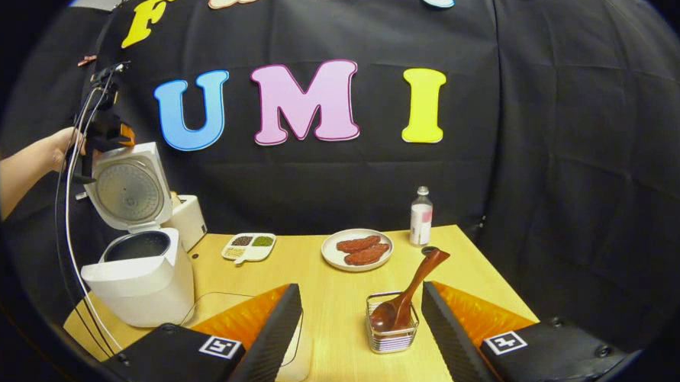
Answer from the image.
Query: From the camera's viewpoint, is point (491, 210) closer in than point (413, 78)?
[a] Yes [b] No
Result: [b] No
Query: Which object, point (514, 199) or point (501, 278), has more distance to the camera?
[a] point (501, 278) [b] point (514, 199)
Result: [b] point (514, 199)
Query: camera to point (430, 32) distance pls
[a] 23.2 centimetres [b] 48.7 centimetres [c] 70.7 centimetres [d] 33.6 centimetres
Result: [c] 70.7 centimetres
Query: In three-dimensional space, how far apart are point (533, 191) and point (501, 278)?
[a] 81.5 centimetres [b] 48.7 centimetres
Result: [b] 48.7 centimetres
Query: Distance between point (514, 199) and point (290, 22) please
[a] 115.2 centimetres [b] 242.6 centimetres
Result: [a] 115.2 centimetres
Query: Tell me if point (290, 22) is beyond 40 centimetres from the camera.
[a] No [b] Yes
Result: [b] Yes
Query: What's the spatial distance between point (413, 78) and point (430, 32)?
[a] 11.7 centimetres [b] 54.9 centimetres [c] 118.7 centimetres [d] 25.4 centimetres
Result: [d] 25.4 centimetres
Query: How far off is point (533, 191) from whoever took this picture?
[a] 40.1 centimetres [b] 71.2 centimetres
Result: [b] 71.2 centimetres
